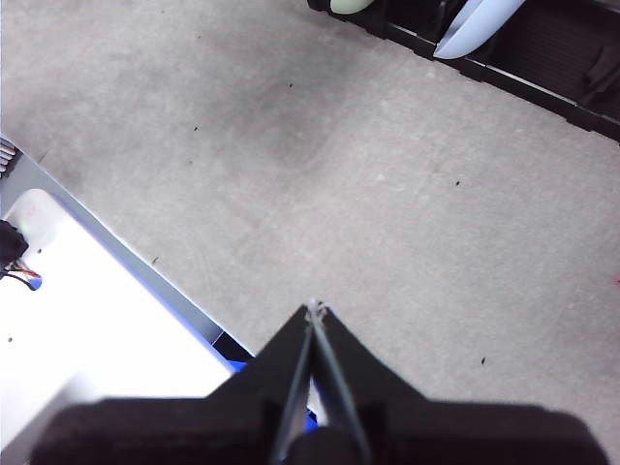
(1) Give the depth of the spot at (263, 173) relative to the camera. (Unit: m)
Solution: 0.478 metres
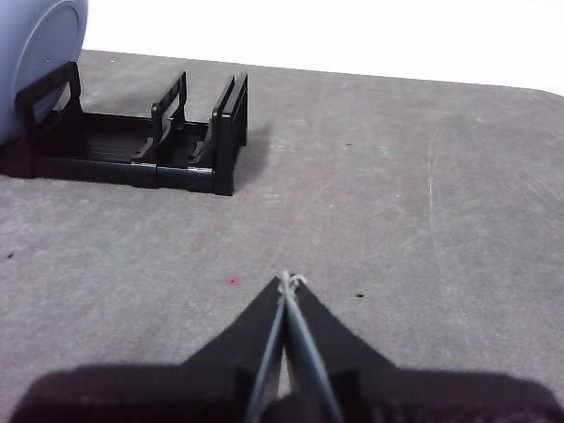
(2) Give the depth of the spot at (417, 105) relative to the camera. (Unit: m)
Solution: 0.614 metres
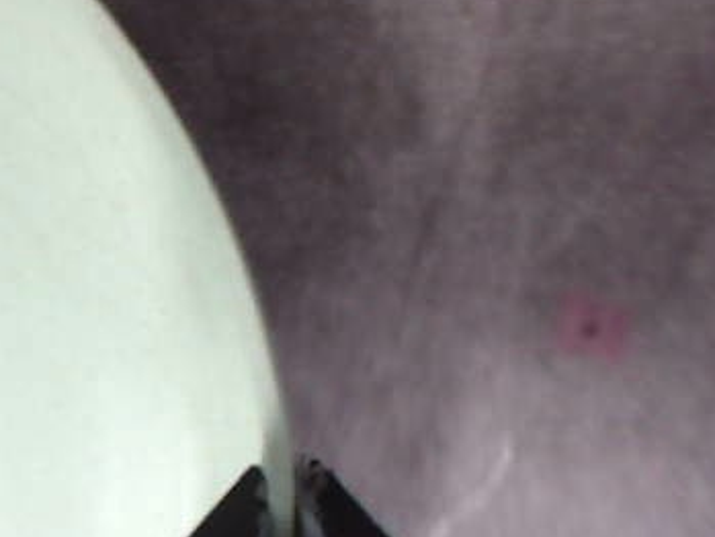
(3) Give the depth of the spot at (447, 269) relative to the camera. (Unit: m)
Solution: 0.158 metres
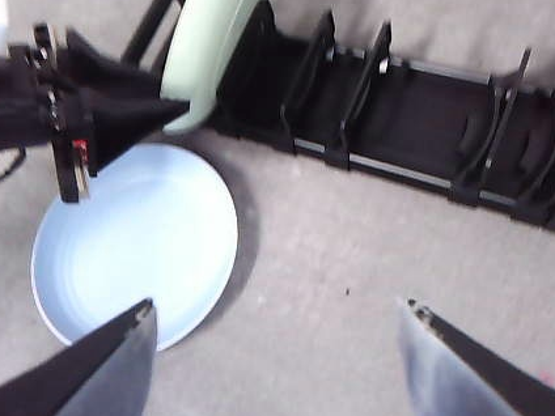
(4) Give the depth of the spot at (287, 236) relative to the camera. (Unit: m)
Solution: 0.524 metres
